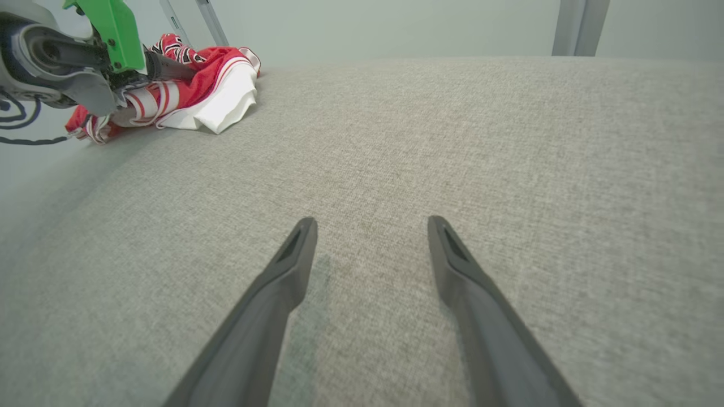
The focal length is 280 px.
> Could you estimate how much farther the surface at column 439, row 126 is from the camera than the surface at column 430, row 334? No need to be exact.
about 82 millimeters
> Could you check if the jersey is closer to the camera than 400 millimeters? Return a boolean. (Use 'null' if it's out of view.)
true
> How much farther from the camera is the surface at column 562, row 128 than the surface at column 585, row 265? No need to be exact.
about 55 millimeters
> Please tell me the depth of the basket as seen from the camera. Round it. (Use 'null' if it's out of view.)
null
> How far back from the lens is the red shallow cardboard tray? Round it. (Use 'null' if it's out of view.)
null
